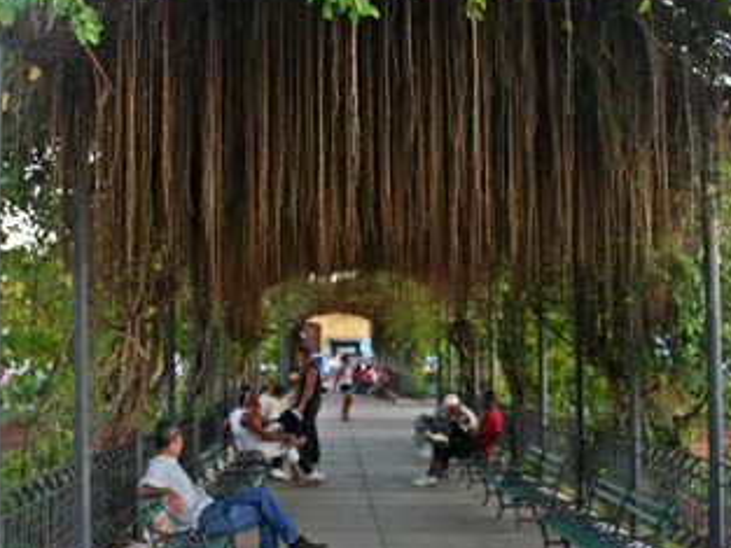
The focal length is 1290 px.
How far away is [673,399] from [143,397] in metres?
4.45

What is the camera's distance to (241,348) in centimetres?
2206

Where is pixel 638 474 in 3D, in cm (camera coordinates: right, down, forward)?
(222, 163, 1041)

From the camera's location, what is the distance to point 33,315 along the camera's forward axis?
31.7 ft

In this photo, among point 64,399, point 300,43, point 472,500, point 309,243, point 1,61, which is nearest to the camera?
point 1,61

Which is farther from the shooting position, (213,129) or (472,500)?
(472,500)

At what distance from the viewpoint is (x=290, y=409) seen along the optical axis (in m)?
16.4

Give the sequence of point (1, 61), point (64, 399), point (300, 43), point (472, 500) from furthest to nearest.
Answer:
point (472, 500) → point (64, 399) → point (300, 43) → point (1, 61)

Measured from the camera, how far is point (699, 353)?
10744mm

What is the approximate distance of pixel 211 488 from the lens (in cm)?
1348

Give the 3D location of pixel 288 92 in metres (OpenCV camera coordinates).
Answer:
(-0.45, -1.06, 7.51)

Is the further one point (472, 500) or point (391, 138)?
point (472, 500)

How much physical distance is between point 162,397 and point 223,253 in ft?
8.26

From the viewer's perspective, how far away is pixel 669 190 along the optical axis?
829cm

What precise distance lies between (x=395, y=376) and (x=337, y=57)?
3768 cm

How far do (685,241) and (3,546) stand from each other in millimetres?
5420

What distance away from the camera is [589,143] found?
872 centimetres

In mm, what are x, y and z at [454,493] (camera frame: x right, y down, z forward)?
(1035, 2557, 14977)

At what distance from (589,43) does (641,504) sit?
3.42 metres

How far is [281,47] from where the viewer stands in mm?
7379

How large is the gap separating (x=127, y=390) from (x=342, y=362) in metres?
37.8

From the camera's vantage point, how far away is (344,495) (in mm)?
14749

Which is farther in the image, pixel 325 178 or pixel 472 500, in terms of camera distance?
pixel 472 500
